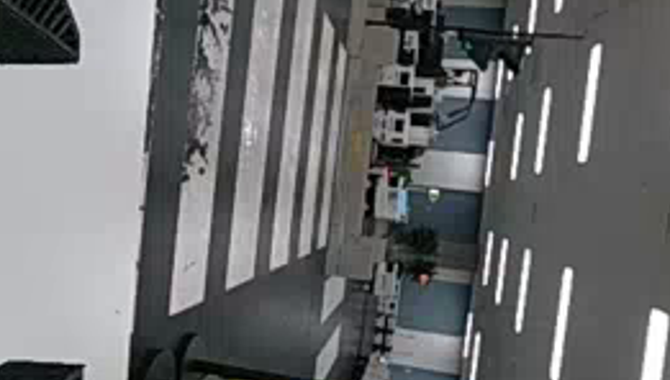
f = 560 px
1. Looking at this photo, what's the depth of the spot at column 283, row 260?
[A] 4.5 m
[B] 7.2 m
A
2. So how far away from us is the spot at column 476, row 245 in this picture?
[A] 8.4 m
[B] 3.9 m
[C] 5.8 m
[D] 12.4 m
D
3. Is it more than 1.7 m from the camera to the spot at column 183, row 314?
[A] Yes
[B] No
A
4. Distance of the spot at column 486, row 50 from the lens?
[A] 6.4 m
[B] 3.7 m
A
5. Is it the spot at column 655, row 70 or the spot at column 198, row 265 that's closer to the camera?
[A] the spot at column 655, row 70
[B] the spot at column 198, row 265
B
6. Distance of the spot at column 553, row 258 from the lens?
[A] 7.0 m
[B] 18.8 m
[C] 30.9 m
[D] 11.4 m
A
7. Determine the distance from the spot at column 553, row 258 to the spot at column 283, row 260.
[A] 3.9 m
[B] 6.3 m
A
